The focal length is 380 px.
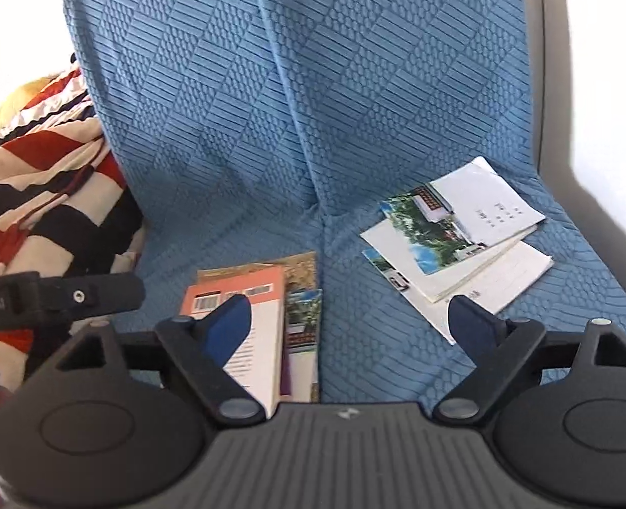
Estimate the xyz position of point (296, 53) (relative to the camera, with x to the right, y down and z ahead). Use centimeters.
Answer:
(-2.6, -24.9, 42.3)

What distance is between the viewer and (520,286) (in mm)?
396

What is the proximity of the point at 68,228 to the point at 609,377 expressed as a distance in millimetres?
671

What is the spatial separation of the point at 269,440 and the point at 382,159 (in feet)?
1.643

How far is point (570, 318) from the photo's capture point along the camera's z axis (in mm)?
345

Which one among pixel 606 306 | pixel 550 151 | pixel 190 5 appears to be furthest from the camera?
pixel 550 151

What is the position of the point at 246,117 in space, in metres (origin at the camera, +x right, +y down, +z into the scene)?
(-0.098, -0.193, 0.506)

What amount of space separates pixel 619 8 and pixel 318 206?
0.522m

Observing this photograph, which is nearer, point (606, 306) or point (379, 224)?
point (606, 306)

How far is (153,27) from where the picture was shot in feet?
1.427

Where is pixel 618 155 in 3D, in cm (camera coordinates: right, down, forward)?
(42.6, -13.0, 38.6)

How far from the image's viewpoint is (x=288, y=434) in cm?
5.5

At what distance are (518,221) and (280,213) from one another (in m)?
0.359

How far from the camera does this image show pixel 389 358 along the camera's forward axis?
0.397 meters

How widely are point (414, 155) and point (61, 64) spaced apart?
5.600 feet

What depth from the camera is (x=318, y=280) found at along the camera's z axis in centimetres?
50.8

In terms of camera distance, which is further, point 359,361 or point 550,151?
point 550,151

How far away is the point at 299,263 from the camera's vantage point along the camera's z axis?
522 millimetres

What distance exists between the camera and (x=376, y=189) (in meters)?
0.544

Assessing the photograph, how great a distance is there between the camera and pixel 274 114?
495 mm

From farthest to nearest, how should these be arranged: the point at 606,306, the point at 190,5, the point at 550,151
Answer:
the point at 550,151 > the point at 190,5 > the point at 606,306

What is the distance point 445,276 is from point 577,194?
1.087 ft
